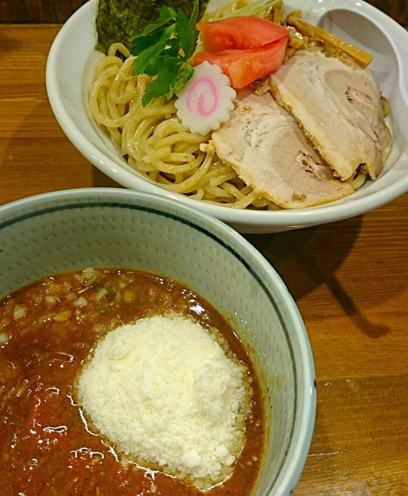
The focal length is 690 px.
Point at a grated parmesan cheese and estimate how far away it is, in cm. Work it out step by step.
Pixel: (168, 397)
Edge pixels: (103, 339), (235, 457)
Apparent size = sqrt((235 - 103)^2 + (457 - 339)^2) = 177 px
Physical size ≈ 8.1 cm
Depth = focal length * physical size / apparent size = 690 * 8.1 / 177 = 31.6 cm
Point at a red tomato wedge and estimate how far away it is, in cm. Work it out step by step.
Pixel: (245, 62)
Edge pixels: (194, 65), (282, 58)
Apparent size = sqrt((282 - 194)^2 + (65 - 58)^2) = 88 px
Physical size ≈ 5.1 cm
Depth = focal length * physical size / apparent size = 690 * 5.1 / 88 = 40.0 cm
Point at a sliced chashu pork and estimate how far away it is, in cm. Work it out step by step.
Pixel: (275, 154)
Edge pixels: (231, 114), (328, 201)
Apparent size = sqrt((328 - 231)^2 + (201 - 114)^2) = 130 px
Physical size ≈ 7.5 cm
Depth = focal length * physical size / apparent size = 690 * 7.5 / 130 = 39.8 cm
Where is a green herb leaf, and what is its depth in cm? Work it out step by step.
Pixel: (149, 49)
Edge pixels: (131, 73), (173, 25)
Apparent size = sqrt((173 - 131)^2 + (73 - 25)^2) = 64 px
Physical size ≈ 3.6 cm
Depth = focal length * physical size / apparent size = 690 * 3.6 / 64 = 38.8 cm
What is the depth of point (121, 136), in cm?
41.4
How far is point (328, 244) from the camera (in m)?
0.408
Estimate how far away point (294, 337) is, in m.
0.290
